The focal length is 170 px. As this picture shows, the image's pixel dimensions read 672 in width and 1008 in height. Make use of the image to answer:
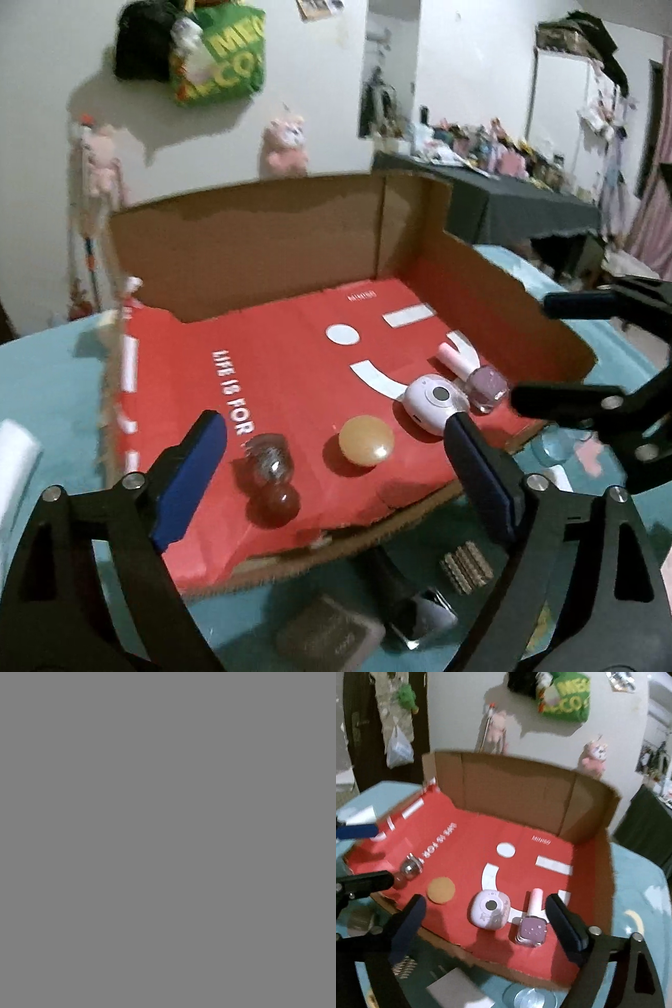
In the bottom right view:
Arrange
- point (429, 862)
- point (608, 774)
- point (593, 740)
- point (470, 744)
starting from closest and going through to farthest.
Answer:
point (429, 862) < point (593, 740) < point (608, 774) < point (470, 744)

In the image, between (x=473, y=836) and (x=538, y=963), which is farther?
(x=473, y=836)

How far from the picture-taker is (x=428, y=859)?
10.16 inches

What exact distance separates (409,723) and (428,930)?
4.758 feet

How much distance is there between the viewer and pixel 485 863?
0.868 feet

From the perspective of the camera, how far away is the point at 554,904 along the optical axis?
3.82 inches

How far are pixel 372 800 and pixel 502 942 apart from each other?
535 millimetres

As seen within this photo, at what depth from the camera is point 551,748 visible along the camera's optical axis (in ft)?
3.480

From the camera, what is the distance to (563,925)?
0.269 ft

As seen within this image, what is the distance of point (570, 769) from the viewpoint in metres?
0.241

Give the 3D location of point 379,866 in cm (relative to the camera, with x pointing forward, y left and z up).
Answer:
(22.0, 20.2, -4.1)

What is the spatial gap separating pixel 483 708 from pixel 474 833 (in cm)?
121.6

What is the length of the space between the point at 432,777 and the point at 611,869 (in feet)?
1.200

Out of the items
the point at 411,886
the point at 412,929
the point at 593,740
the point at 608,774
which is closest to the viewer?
the point at 412,929

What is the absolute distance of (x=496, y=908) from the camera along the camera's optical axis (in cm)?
18.5

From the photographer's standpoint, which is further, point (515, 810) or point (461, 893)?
point (515, 810)

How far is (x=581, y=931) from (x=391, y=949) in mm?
94

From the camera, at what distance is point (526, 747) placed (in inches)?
43.98

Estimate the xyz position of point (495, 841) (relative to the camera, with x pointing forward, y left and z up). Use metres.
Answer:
(0.304, 0.016, -0.003)

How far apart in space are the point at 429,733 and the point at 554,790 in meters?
1.552

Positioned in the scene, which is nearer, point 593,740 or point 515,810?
point 515,810

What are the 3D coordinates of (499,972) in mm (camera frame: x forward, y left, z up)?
(125, 0, -125)

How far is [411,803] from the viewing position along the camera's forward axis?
0.949ft
